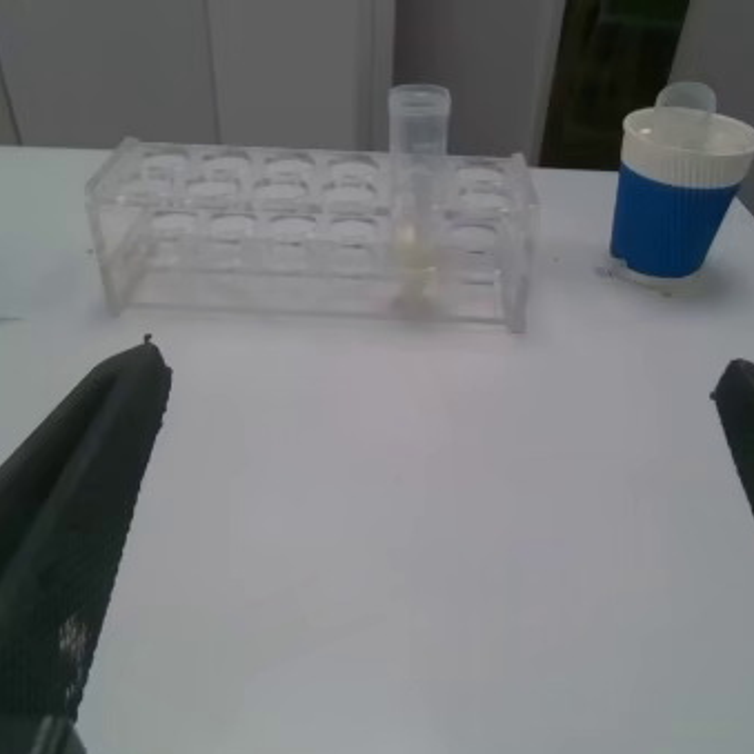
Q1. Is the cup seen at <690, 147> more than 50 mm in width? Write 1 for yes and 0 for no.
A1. 1

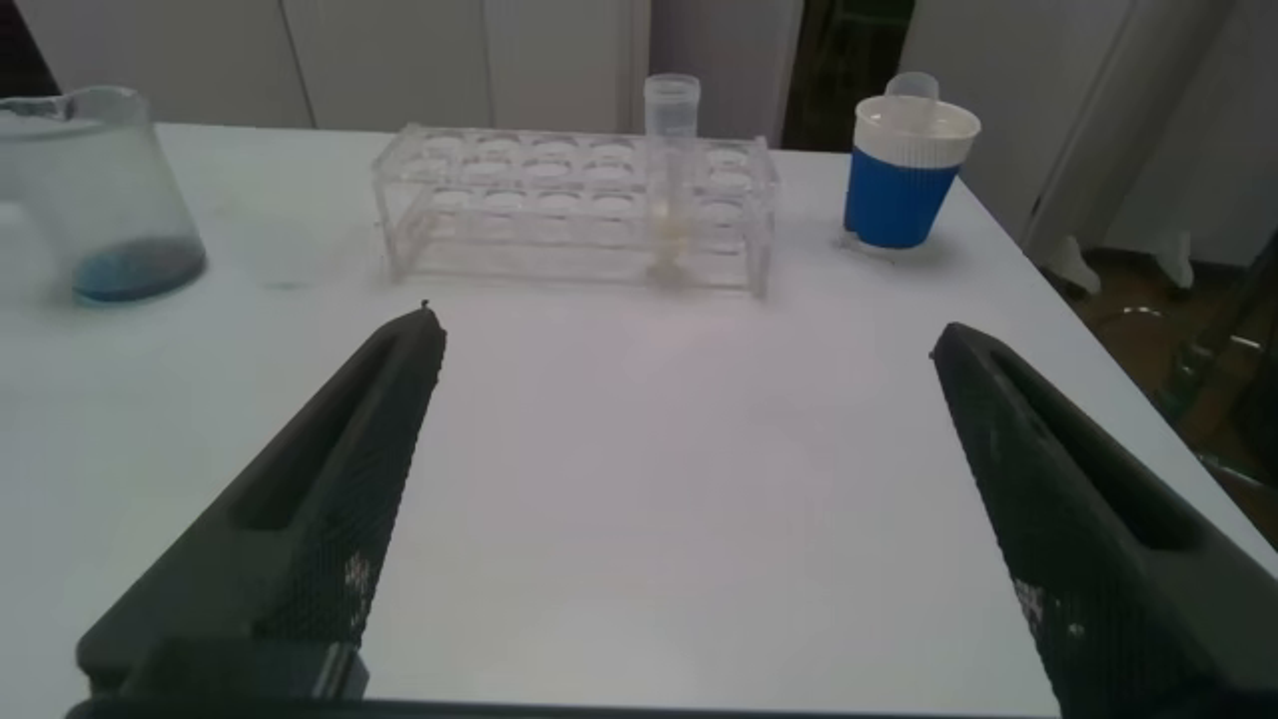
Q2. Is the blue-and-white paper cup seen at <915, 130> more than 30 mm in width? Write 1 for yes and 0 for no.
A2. 1

